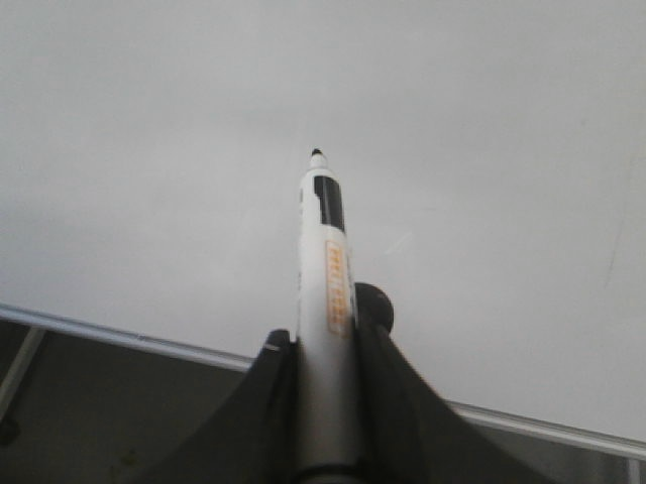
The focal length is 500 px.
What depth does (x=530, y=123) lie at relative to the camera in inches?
10.88

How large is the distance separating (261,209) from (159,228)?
0.091m

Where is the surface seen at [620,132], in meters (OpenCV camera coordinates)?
(0.159, -0.052, 0.266)

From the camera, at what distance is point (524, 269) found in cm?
32.0

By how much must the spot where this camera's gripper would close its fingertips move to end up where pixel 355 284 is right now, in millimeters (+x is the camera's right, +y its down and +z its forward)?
(22, 6, 226)

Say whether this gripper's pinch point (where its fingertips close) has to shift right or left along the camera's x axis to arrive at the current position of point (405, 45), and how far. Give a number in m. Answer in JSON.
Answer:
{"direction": "right", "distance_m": 0.044}

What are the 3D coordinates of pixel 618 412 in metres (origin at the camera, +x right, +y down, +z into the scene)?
(0.210, 0.128, 0.352)

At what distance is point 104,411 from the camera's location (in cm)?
108.0

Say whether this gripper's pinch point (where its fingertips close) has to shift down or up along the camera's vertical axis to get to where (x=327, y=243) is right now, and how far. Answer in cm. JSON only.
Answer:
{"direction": "up", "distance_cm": 2.9}

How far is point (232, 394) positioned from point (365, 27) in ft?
0.790

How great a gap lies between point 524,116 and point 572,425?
23.7cm

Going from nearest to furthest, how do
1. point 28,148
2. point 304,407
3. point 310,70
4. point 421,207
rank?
point 304,407 → point 310,70 → point 421,207 → point 28,148

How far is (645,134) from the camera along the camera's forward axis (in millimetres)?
263

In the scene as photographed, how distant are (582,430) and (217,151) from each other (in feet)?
1.090

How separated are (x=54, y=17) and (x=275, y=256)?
21.6 centimetres

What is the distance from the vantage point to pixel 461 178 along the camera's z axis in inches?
11.92

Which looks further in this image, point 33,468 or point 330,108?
point 33,468

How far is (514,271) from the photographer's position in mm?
323

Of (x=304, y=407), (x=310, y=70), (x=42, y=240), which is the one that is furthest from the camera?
(x=42, y=240)

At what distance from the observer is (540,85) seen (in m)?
0.266

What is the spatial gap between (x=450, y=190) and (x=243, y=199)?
0.143 m

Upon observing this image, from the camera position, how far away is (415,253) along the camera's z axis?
0.337m

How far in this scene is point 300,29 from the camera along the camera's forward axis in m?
0.286

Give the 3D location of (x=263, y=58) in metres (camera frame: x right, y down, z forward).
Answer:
(-0.034, -0.103, 0.300)

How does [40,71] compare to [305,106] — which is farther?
[40,71]

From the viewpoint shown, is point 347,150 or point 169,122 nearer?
point 347,150

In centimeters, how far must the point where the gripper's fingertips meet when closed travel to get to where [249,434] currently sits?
4.6
